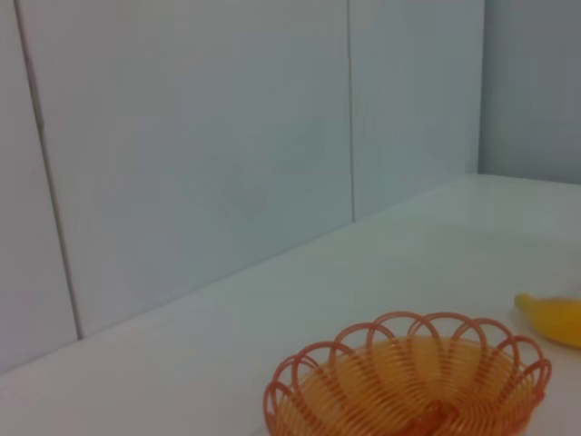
The point at [426, 148] sits 82.9cm from the camera.
The pale panelled wall at [182, 154] sits 50.7cm from the camera.
The point at [363, 272] sits 56.9cm from the camera.
The point at [118, 83] sits 44.8cm from the camera.
